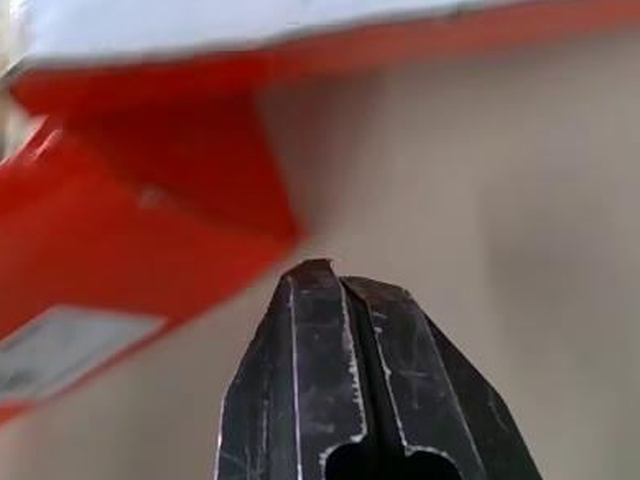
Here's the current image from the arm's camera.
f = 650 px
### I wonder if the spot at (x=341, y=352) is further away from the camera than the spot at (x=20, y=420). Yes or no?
no

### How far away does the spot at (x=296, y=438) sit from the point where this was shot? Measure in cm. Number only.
6.0

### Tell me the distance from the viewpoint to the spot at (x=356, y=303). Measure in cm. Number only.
8.1

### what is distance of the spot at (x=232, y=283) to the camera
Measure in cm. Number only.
14.1

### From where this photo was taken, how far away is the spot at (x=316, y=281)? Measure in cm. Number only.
8.2

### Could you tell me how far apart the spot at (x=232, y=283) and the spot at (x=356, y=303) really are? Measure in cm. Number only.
6.5

